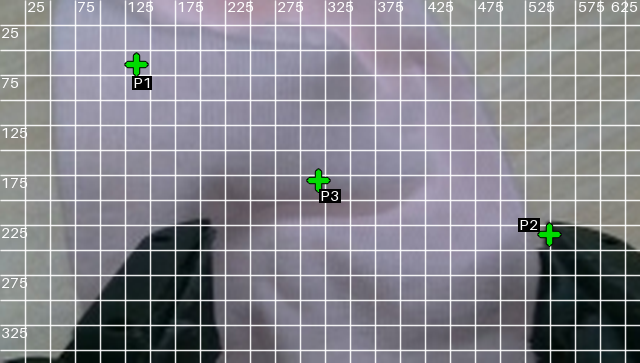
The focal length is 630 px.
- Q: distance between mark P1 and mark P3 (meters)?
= 0.034
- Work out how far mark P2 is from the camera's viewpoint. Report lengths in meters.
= 0.094
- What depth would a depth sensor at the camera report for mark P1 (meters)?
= 0.100
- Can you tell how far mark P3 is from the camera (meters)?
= 0.102
